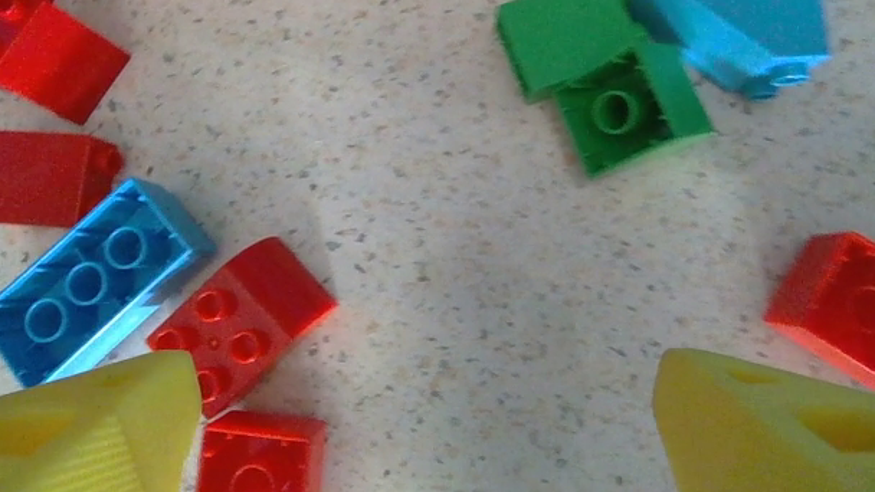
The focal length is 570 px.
After a quarter turn counterclockwise, is the green brick located at 563,30 below or above the blue lego located at 137,246?
(A) above (B) below
A
To drag a selection box from the center of the green brick located at 563,30 to the center of the blue lego located at 137,246 in top-origin pixel coordinates, would the y displacement be positive or negative?
(A) negative (B) positive
B
If the green brick located at 563,30 and the blue lego located at 137,246 were accidentally swapped, on which side of the green brick located at 563,30 would the blue lego located at 137,246 then be, right or left?
(A) left (B) right
B
